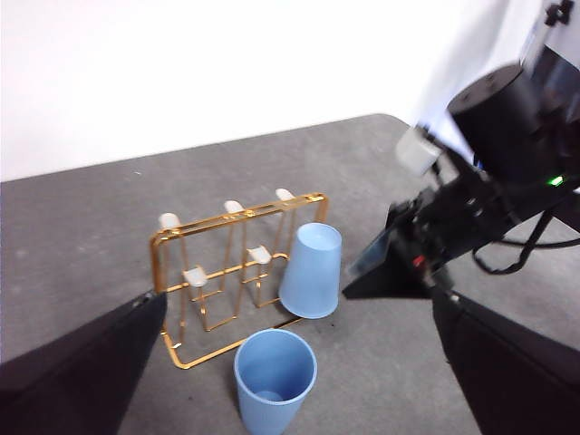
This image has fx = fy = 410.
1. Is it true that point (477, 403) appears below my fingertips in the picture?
Yes.
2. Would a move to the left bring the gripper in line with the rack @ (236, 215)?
Yes.
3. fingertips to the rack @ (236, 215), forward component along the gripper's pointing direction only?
Around 35.3cm forward.
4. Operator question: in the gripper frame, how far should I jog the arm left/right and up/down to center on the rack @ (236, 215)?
It's 7.2cm left and 9.7cm down.
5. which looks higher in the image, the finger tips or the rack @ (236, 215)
The rack @ (236, 215) is higher in the image.
